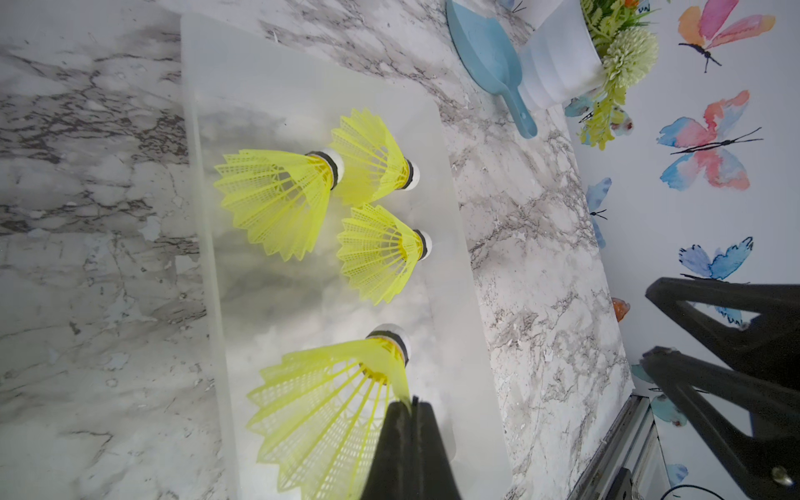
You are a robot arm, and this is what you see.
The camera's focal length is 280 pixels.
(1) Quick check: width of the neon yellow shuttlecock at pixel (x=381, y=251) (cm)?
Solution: 5.8 centimetres.
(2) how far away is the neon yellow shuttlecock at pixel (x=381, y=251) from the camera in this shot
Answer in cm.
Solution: 21.1 centimetres.
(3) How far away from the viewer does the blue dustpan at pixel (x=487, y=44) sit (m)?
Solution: 0.421 metres.
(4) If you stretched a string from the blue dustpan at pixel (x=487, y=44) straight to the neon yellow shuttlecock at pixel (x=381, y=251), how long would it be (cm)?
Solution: 38.7 centimetres.
